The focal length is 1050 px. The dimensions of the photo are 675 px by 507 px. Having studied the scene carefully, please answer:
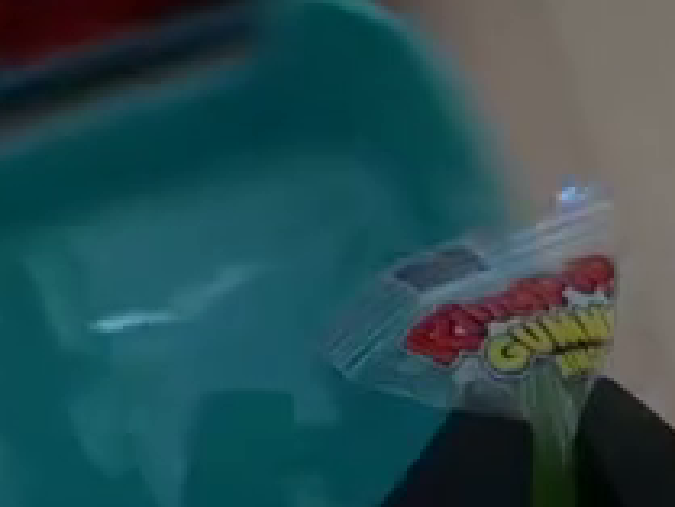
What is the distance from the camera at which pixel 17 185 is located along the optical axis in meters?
0.217

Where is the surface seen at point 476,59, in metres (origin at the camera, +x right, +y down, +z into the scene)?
(0.030, -0.042, 0.225)

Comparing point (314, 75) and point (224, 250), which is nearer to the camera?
point (314, 75)

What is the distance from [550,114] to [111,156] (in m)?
0.092

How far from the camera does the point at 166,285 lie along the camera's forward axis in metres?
0.222

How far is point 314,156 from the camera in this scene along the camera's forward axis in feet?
0.725

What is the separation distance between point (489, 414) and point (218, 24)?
12.6 cm

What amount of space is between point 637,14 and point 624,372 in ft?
0.253

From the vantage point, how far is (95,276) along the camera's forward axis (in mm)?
224

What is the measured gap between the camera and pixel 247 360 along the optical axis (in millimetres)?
219

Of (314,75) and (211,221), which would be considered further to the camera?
(211,221)

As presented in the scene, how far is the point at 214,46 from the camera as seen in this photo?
8.51 inches

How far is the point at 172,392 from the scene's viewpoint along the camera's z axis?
220 millimetres

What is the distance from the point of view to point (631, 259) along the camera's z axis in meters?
0.218

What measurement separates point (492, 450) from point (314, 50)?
119 millimetres

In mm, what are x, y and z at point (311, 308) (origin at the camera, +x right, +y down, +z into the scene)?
(-5, 11, 219)

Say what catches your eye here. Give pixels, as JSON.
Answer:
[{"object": "small pale green packet", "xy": [511, 324]}]

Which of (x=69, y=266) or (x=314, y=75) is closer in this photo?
(x=314, y=75)
